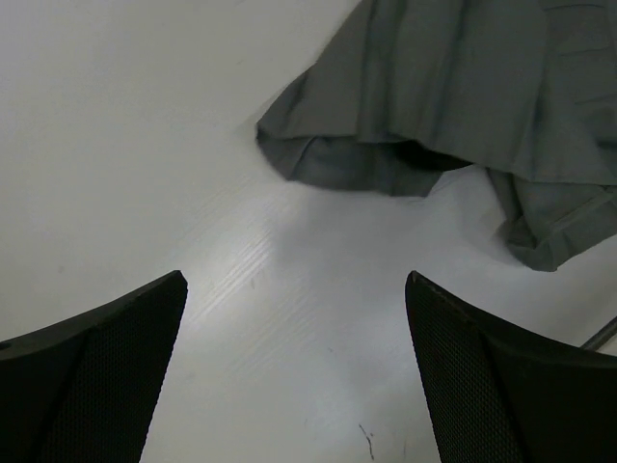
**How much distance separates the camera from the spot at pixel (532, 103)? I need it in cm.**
About 31 centimetres.

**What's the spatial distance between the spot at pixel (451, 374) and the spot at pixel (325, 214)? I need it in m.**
About 0.28 metres.

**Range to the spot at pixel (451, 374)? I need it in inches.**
About 4 inches.

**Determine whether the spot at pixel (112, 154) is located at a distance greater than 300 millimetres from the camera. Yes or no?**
Yes.

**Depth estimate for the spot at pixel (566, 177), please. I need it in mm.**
About 303 millimetres.

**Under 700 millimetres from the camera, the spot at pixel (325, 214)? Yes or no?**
Yes.

